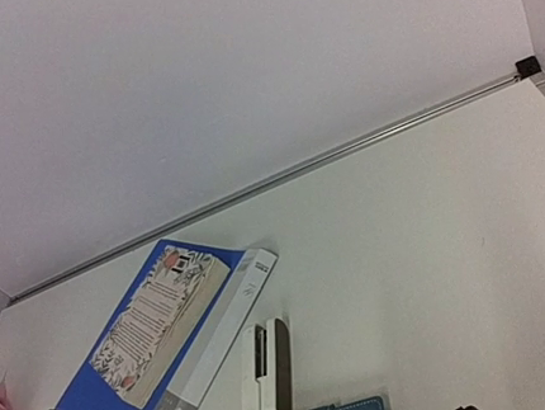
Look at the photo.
[request] Which of these is closer to the viewer: the surface at 138,383 or the surface at 114,321?
[reply] The surface at 138,383.
[request] Which of these is closer to the viewer: the surface at 342,297 or the surface at 56,178?
[reply] The surface at 342,297.
[request] Which of these is closer to the viewer: the surface at 456,175 or the surface at 108,315?
[reply] The surface at 456,175.
[request] Estimate depth: the surface at 336,150.
[reply] 58.1 centimeters.
[request] Give me the direct distance from the surface at 138,383 to the surface at 114,321.
[reply] 13.8 centimeters.
